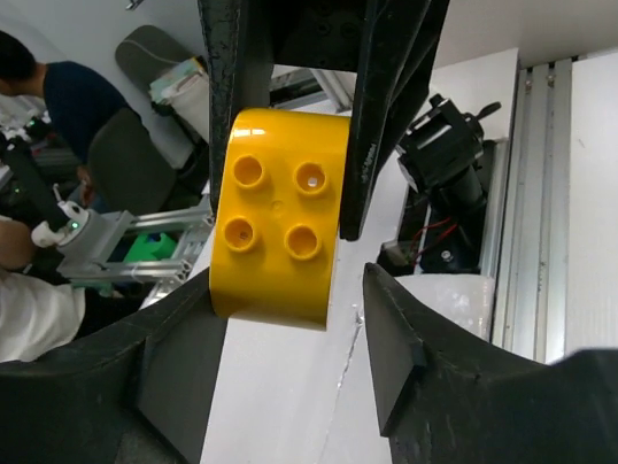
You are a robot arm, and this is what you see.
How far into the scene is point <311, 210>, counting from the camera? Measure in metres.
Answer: 0.113 meters
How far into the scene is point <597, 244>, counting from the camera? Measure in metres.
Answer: 0.439 meters
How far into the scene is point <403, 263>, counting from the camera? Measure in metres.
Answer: 0.555 meters
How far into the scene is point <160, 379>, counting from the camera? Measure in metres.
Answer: 0.084 meters
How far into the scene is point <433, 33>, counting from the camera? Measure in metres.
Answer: 0.147 meters
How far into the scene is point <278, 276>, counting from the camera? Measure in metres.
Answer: 0.115 meters
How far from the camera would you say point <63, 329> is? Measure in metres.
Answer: 0.975 meters
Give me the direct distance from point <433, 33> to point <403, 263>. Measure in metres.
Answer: 0.428 meters
